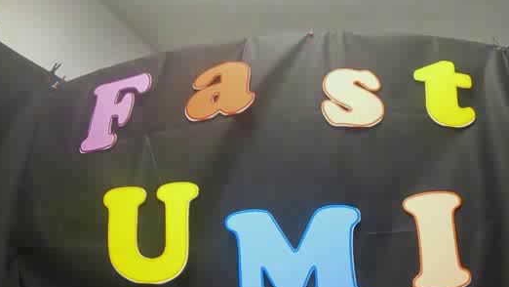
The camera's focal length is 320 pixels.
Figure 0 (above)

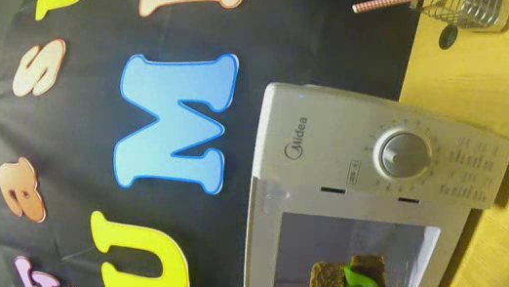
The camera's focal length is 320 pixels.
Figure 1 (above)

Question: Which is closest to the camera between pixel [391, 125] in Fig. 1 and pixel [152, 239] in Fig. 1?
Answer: Of pixel [391, 125] in Fig. 1 and pixel [152, 239] in Fig. 1, the lower depth value goes to pixel [391, 125] in Fig. 1.

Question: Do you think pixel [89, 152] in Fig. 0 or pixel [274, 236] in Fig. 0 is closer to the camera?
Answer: Of pixel [89, 152] in Fig. 0 and pixel [274, 236] in Fig. 0, the lower depth value goes to pixel [274, 236] in Fig. 0.

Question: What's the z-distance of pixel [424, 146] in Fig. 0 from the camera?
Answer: The range from the camera to pixel [424, 146] in Fig. 0 is 808 mm.

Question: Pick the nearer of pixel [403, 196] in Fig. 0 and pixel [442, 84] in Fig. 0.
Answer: Comparing how far pixel [403, 196] in Fig. 0 and pixel [442, 84] in Fig. 0 are from the camera, the nearer is pixel [403, 196] in Fig. 0.

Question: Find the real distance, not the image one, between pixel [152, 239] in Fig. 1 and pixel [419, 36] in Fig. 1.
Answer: A straight line from pixel [152, 239] in Fig. 1 to pixel [419, 36] in Fig. 1 would be 859 mm long.

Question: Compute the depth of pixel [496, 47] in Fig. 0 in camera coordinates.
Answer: In camera coordinates, pixel [496, 47] in Fig. 0 has a depth of 899 mm.

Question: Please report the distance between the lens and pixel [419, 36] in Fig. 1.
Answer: Relative to the camera, pixel [419, 36] in Fig. 1 sits at a depth of 616 mm.

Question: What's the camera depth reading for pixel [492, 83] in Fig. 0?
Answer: Pixel [492, 83] in Fig. 0 sits 834 mm from the camera.

